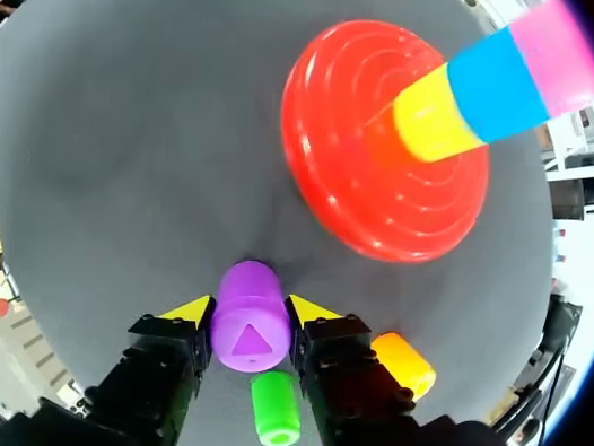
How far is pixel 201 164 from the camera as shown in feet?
0.405

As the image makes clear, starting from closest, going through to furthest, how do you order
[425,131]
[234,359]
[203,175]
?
[234,359] → [425,131] → [203,175]

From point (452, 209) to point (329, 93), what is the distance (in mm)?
104

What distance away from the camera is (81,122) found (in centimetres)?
10.3

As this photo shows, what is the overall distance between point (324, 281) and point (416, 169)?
85mm

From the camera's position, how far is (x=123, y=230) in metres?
0.116

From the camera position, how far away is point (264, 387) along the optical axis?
4.93 inches

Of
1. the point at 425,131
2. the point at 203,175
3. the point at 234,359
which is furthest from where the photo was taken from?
the point at 203,175

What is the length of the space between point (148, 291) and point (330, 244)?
0.115 metres

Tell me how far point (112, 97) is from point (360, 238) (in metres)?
0.180

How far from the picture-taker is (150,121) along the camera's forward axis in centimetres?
11.5

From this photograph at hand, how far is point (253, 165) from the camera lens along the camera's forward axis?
12.9 centimetres

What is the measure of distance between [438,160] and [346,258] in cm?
8.5

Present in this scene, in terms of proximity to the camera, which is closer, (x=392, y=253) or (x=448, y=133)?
(x=448, y=133)

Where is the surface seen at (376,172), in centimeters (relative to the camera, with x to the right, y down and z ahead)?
(4.2, -2.6, 11.9)

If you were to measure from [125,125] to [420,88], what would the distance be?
170 mm

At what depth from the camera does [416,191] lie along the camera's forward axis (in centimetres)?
12.4

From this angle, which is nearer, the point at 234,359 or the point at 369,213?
the point at 234,359

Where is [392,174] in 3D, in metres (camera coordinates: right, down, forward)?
(0.052, -0.025, 0.120)

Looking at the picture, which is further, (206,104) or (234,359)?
(206,104)

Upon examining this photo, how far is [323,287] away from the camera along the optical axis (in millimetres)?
141

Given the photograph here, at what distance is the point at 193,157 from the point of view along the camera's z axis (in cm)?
12.2

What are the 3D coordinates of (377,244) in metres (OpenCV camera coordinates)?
(0.043, 0.012, 0.122)
